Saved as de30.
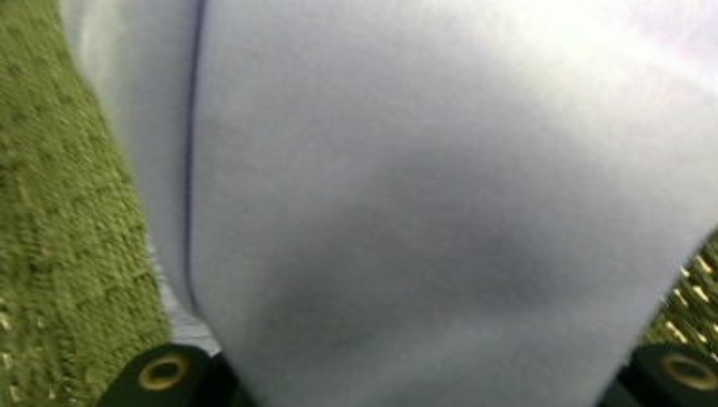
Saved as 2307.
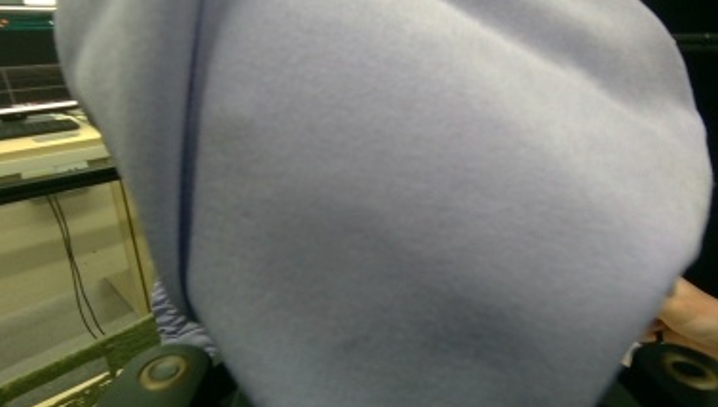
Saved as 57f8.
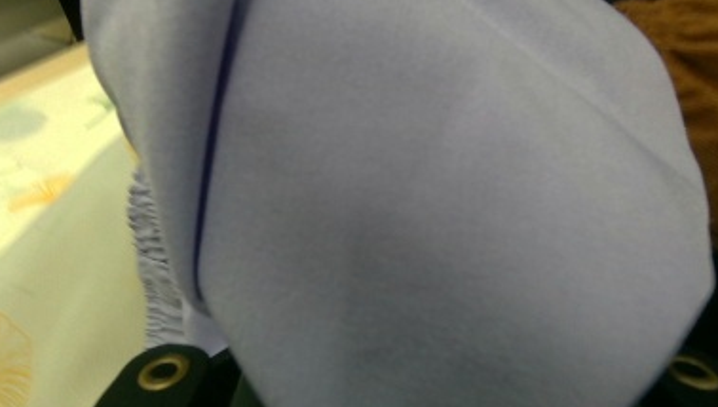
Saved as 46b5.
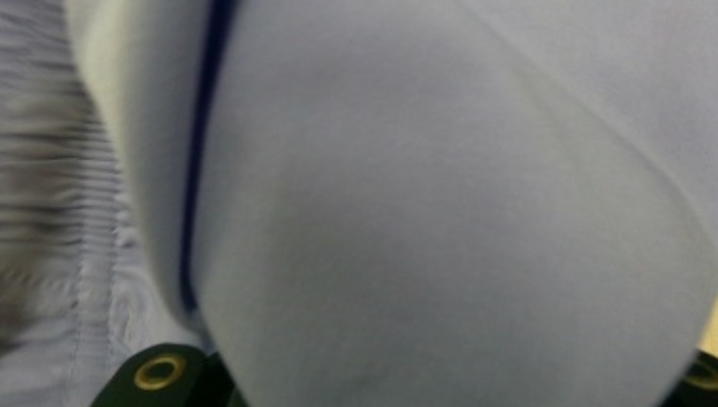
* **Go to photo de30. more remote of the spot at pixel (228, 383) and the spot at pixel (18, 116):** The spot at pixel (18, 116)
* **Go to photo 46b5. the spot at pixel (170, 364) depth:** 66 mm
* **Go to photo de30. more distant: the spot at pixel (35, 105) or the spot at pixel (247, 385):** The spot at pixel (35, 105)
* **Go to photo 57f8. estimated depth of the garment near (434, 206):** 56 mm
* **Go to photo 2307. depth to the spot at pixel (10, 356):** 1114 mm
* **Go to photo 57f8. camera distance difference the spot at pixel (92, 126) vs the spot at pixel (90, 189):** 54 mm
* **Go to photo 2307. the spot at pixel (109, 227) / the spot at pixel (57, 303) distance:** 277 mm
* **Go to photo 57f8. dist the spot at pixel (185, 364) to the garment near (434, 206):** 52 mm
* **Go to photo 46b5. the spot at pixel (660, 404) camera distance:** 61 mm
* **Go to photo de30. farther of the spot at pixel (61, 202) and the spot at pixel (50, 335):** The spot at pixel (61, 202)
